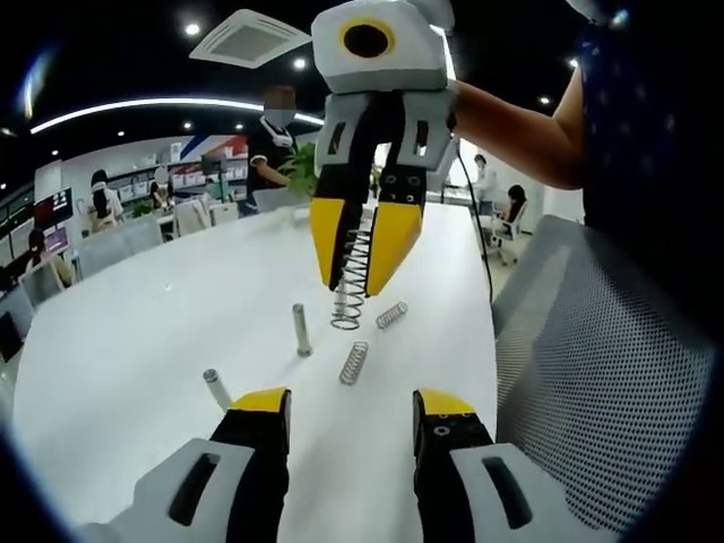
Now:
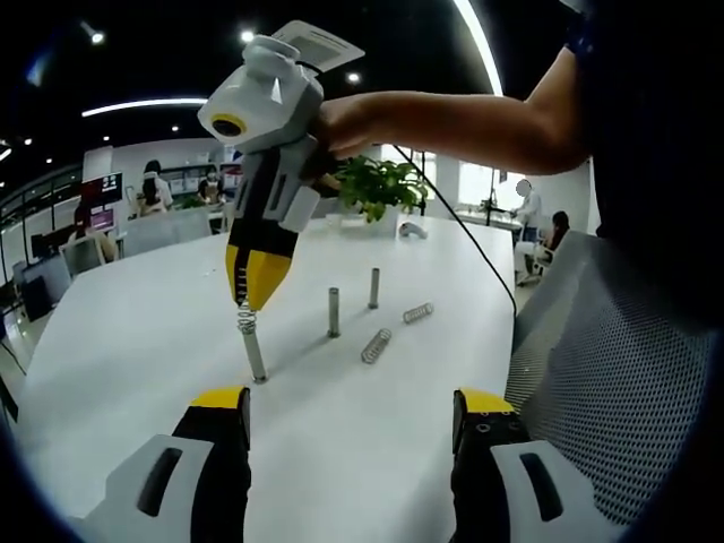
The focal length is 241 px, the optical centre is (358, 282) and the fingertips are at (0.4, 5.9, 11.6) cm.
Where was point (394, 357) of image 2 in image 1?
[375, 372]
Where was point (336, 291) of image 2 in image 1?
[300, 307]
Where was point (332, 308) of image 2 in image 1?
[298, 325]
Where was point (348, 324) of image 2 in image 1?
[319, 338]
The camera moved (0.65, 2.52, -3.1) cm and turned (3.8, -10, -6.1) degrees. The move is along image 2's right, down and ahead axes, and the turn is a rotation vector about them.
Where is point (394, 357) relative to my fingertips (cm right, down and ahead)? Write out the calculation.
In image 1: (375, 372)
Lens distortion: small
Corrected for the turn = (375, 372) rotated by (-3.8, 10, 6.1) degrees = (408, 397)
Disparity in y = 397 - 357 = 40 px
Pixels from centre = 397 - 282 = 115 px
Depth = (focal length · move down - pixels from centre · move ahead) / disparity = (241 · 2.52 - 115 · (-3.1)) / 40 = (607.32 - (-356.5)) / 40 = 963.82 / 40 = 24.1 cm
Right of the camera ≈ 3.8 cm
Down from the camera ≈ 7.9 cm
Offset = (right, down, depth) - fingertips = (3.8, 7.9, 24.1) - (0.4, 5.9, 11.6) = (3.4, 2.0, 12.5) cm
If I closed now, would that point be between the fingertips? no
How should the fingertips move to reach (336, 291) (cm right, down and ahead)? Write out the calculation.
In image 1: (300, 307)
Lens distortion: small
Corrected for the turn = (300, 307) rotated by (-3.8, 10, 6.1) degrees = (340, 318)
Disparity in y = 318 - 291 = 27 px
Pixels from centre = 318 - 282 = 36 px
Depth = (focal length · move down - pixels from centre · move ahead) / disparity = (241 · 2.52 - 36 · (-3.1)) / 27 = (607.32 - (-111.6)) / 27 = 718.92 / 27 = 26.6 cm
Right of the camera = (x - centre x) · depth / focal length = (336 - 358) · 26.6 / 241 = -2.4 cm
Down from the camera = (y - centre y) · depth / focal length = (291 - 282) · 26.6 / 241 = 1.0 cm
Offset = (right, down, depth) - fingertips = (-2.4, 1.0, 26.6) - (0.4, 5.9, 11.6) = (-2.8, -4.9, 15.0) cm
If I closed now, would that point be between the fingertips? no
